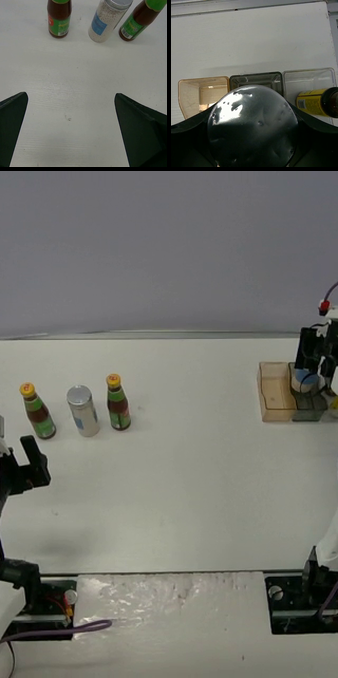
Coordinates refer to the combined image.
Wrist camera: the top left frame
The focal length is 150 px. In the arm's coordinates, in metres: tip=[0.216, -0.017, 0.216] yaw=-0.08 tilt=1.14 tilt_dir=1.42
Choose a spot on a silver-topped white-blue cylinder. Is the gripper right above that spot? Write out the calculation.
Silver-topped white-blue cylinder: pixel (110, 14)
Spot straight below the gripper: (61, 107)
Error right in the picture ≈ 0.085 m
Error up in the picture ≈ 0.174 m
Picture right, in the arm's axes = (cos(yaw), sin(yaw)) = (cos(-0.08), sin(-0.08)) = (0.997, -0.080)
Picture up, in the arm's axes = (-sin(yaw), cos(yaw)) = (0.080, 0.997)
Move = error right × picture right + error up × picture up = 0.085 × (0.997, -0.080) + 0.174 × (0.080, 0.997) = (0.099, 0.167) m
New position = tip + move = (0.216, -0.017) + (0.099, 0.167) = (0.315, 0.150) m
Length of the move = √(0.099² + 0.167²) = 0.194 m
Lined up (within 0.02 m)? 0.194 ≥ 0.02, so no
